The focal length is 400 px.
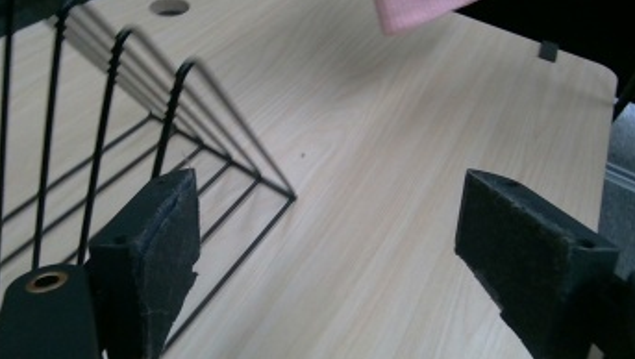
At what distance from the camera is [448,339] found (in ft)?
0.89

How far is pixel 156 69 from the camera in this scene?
1.344 ft

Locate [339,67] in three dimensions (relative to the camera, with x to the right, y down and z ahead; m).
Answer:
(0.024, -0.126, 0.450)

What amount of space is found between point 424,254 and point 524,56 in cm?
34.0

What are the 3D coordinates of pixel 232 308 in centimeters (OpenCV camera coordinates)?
(-5.6, 8.5, 26.3)

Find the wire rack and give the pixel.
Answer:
(97, 134)

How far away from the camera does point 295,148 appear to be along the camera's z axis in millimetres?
361

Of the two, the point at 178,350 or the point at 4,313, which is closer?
the point at 4,313

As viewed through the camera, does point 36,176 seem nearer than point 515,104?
Yes

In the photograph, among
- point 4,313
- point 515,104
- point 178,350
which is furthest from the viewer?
point 515,104

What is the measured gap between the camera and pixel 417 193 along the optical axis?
13.62 inches

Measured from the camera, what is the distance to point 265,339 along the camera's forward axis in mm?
254

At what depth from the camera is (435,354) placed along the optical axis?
262 millimetres

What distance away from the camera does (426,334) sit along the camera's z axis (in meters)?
0.27

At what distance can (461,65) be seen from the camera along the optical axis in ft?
1.57

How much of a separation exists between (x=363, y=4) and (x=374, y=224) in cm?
35.8

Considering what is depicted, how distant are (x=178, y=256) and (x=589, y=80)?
0.55m
